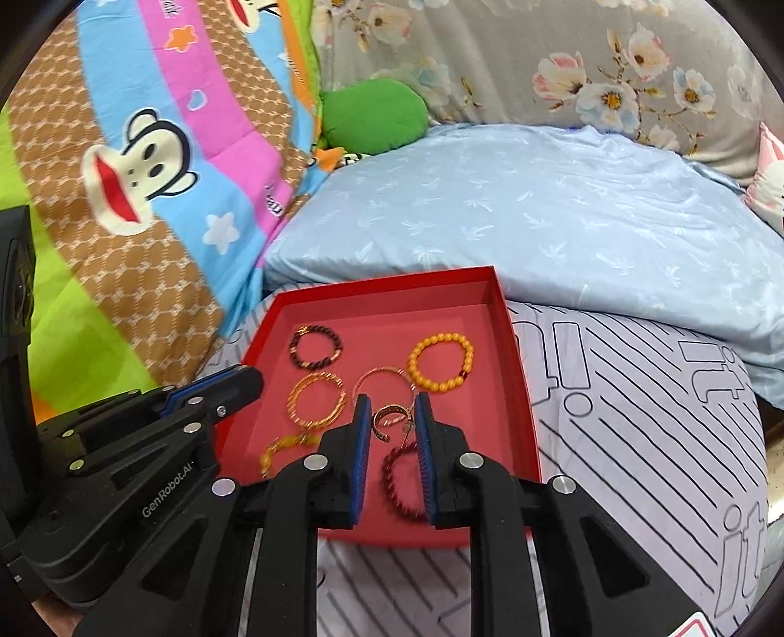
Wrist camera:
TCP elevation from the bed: 10 centimeters
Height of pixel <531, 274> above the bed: 3 centimeters
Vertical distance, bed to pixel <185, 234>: 14 centimeters
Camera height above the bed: 22 centimeters
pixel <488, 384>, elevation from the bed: 0 centimeters
